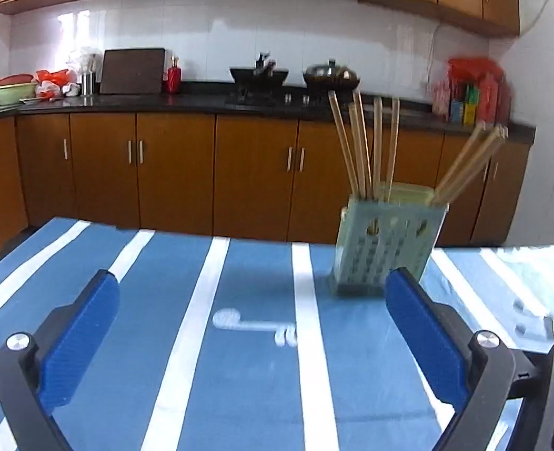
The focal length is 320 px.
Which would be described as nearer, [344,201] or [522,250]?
[522,250]

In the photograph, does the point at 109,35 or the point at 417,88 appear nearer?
the point at 109,35

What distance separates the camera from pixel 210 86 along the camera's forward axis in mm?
1842

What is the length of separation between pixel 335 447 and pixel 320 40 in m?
2.069

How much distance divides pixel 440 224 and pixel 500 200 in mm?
1816

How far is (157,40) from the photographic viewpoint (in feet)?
5.568

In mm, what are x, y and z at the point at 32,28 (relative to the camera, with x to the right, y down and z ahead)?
(-1785, -1378, 1516)

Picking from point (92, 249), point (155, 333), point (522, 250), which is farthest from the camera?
point (522, 250)

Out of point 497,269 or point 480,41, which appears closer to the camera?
point 497,269

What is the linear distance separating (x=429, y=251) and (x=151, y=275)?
1.271 feet

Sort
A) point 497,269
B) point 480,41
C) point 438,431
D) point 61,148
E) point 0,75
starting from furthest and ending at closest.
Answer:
1. point 480,41
2. point 0,75
3. point 61,148
4. point 497,269
5. point 438,431

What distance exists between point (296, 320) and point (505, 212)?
2.047m

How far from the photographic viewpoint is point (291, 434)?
0.243 metres

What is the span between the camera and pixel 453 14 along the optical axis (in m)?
1.495

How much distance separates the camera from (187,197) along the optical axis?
1.554m

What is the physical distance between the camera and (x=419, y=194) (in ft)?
1.395

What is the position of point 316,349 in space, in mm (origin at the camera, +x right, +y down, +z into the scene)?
(46, 141, 345)

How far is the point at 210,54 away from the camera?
1.768 metres

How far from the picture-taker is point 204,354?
1.054 feet

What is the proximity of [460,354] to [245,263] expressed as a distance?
17.13 inches

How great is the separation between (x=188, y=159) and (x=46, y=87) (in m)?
1.195

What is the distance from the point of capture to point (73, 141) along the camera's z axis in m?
1.374

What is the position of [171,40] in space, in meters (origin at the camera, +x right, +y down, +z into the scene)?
(-0.657, -1.148, 1.707)
